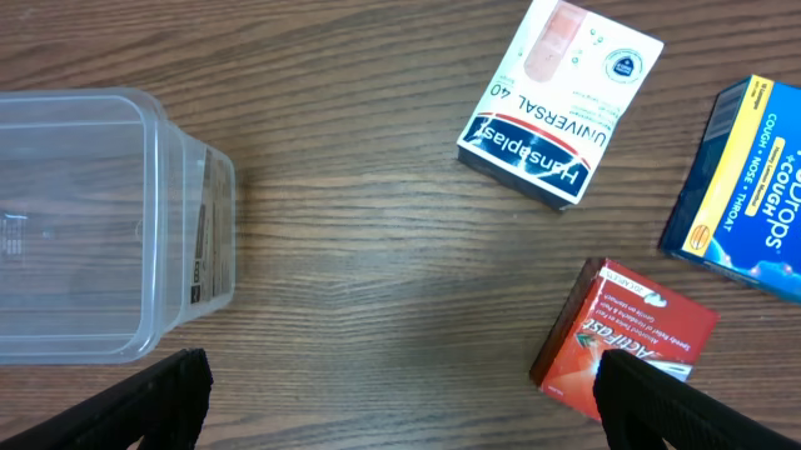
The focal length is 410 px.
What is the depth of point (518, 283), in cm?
26.8
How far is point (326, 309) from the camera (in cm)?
28.0
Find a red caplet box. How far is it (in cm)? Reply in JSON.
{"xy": [623, 313], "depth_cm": 23.0}
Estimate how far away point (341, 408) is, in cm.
27.6
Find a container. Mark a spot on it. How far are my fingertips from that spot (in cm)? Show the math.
Where the fingertips would meet: pixel (395, 372), depth ~ 9.5 cm
Container: pixel (118, 233), depth ~ 29.9 cm
Forward = object depth - fingertip depth = 29.9 - 9.5 = 20.4 cm
Right of the fingertips ~ -20.7 cm
Down from the fingertips ~ -2.7 cm
Total distance = sqrt(forward**2 + right**2 + down**2) = sqrt(20.4**2 + (-20.7)**2 + (-2.7)**2) = 29.2 cm
